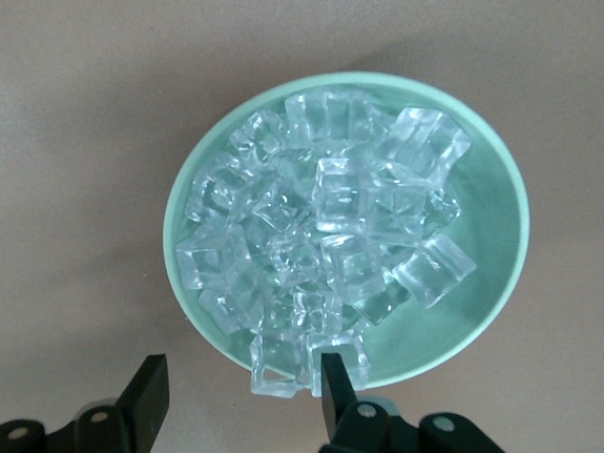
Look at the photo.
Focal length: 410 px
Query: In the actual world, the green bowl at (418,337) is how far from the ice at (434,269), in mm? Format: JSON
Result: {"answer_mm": 30}
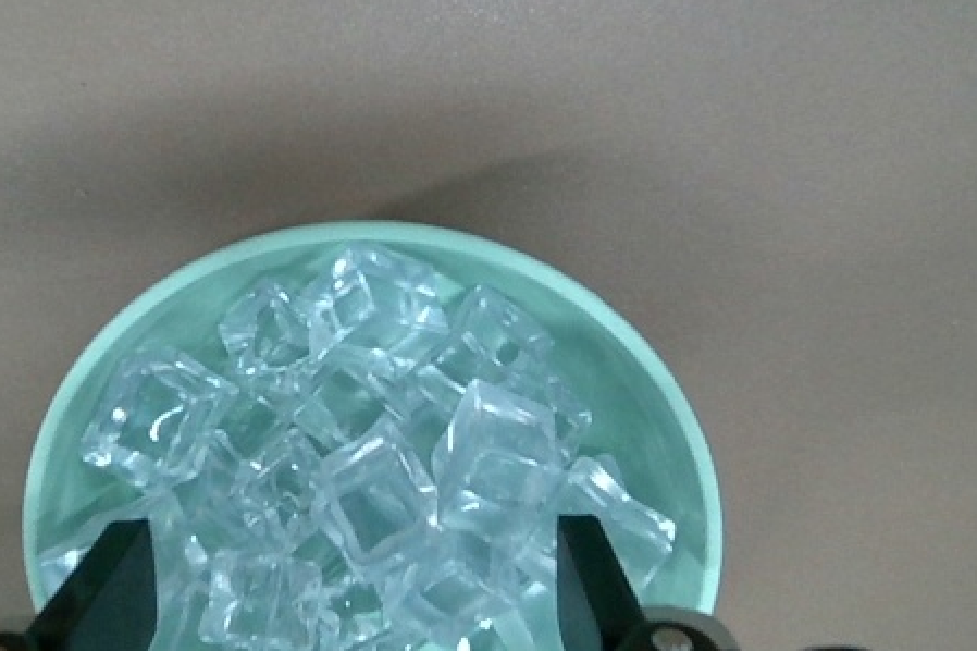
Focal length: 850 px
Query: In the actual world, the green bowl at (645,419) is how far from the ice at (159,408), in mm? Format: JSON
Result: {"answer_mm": 99}
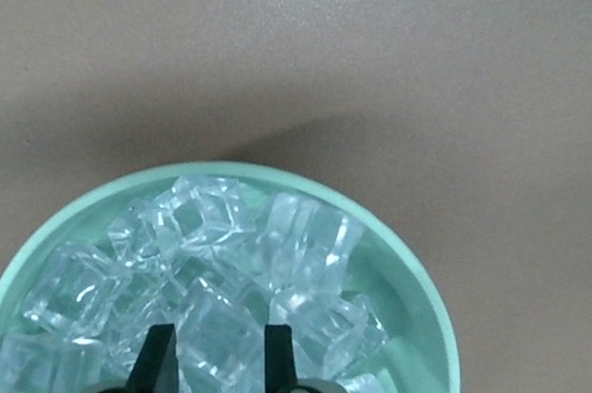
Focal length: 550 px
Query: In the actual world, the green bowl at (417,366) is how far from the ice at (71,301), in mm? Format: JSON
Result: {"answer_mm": 106}
